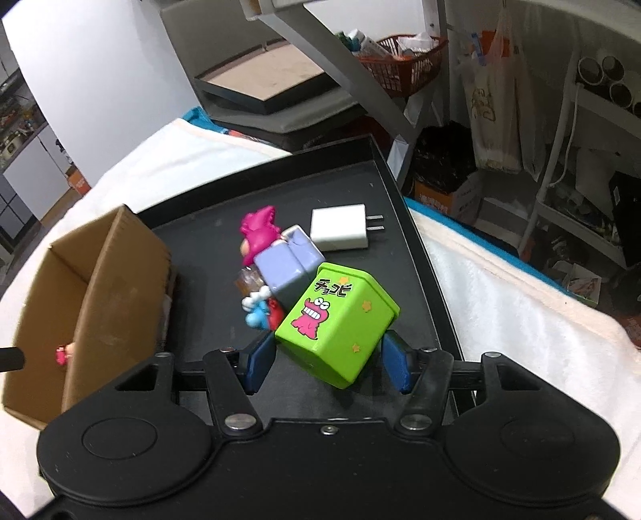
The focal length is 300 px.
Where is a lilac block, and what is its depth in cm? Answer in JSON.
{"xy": [289, 260], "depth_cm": 19.4}
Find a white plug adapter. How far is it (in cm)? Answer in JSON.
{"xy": [341, 228], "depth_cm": 23.1}
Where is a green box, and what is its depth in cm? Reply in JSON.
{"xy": [337, 322], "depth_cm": 11.3}
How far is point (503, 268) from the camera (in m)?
0.194
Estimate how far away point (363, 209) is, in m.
0.238
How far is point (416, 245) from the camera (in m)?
0.210
